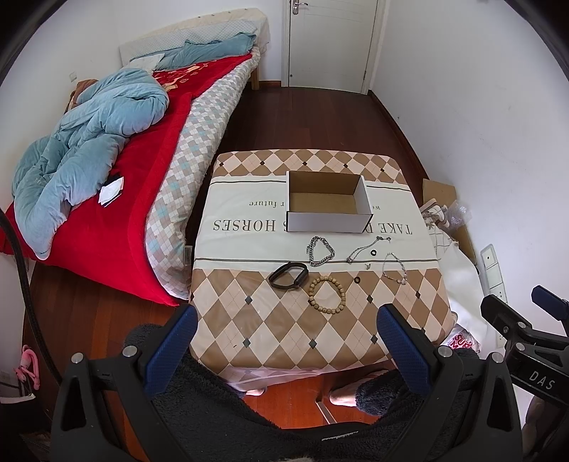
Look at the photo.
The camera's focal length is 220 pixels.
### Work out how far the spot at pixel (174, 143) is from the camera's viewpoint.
591 mm

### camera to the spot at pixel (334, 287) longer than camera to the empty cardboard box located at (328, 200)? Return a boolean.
false

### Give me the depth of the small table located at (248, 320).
384 mm

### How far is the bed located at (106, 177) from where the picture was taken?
503 mm

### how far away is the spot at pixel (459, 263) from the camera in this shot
707 mm

